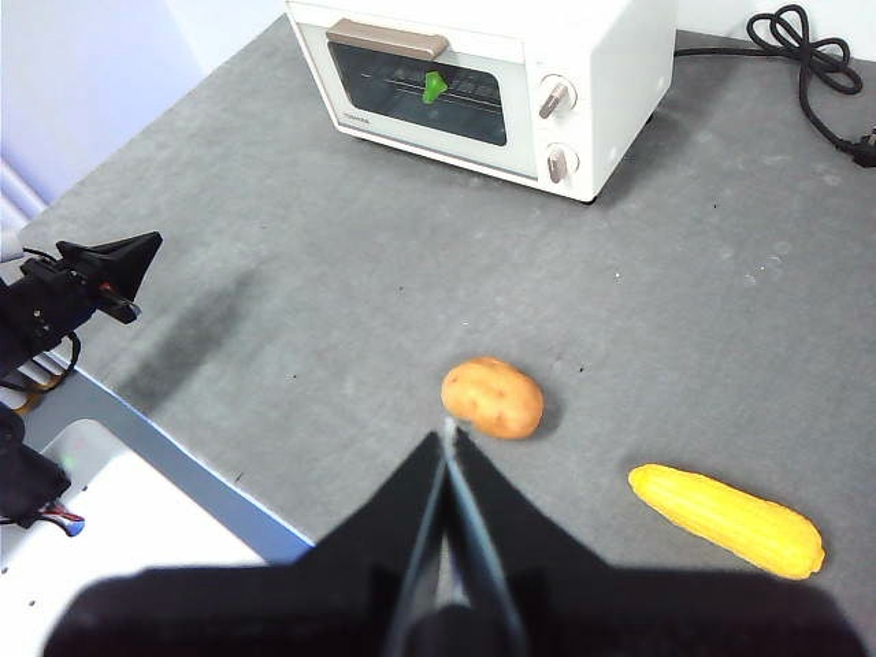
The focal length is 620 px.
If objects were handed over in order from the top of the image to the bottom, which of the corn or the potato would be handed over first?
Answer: The potato
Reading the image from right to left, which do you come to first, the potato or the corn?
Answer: The corn
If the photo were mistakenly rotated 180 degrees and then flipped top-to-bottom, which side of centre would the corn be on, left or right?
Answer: Left
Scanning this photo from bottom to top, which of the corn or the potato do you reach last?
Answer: The potato
